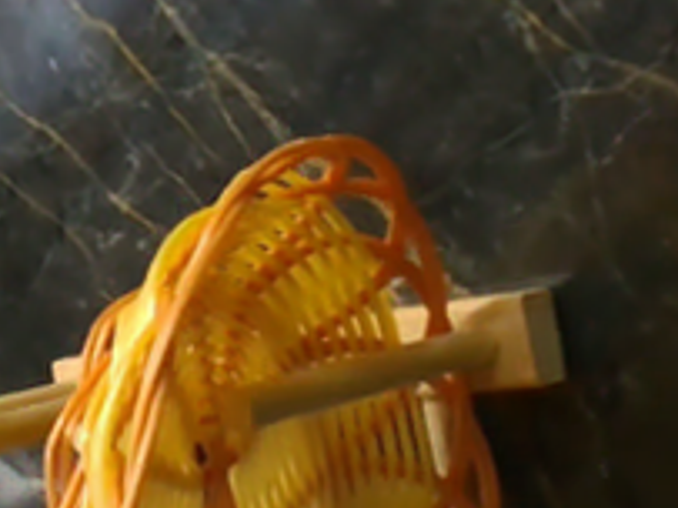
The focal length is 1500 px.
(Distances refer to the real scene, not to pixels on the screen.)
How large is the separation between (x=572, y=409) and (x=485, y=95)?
0.076 meters

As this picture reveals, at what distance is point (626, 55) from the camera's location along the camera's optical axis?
0.346 metres

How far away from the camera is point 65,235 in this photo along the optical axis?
0.448m

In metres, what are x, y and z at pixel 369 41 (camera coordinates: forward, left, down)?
(0.380, -0.007, -0.053)

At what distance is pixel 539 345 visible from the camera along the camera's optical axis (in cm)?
34.7

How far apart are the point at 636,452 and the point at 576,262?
0.045 m

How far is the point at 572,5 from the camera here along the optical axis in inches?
13.82

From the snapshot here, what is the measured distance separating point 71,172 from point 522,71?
14.8 cm

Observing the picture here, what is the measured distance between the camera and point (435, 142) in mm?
375

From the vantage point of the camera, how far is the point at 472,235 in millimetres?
373

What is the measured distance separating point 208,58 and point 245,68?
0.041 feet

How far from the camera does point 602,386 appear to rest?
14.18 inches

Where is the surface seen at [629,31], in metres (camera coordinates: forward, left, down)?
(0.345, -0.063, -0.049)

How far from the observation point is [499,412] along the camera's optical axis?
0.376 metres

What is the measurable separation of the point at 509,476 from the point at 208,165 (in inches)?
4.53

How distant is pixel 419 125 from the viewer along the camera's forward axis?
0.376m

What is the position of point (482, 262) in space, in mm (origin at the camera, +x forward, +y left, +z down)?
(373, -34, 2)
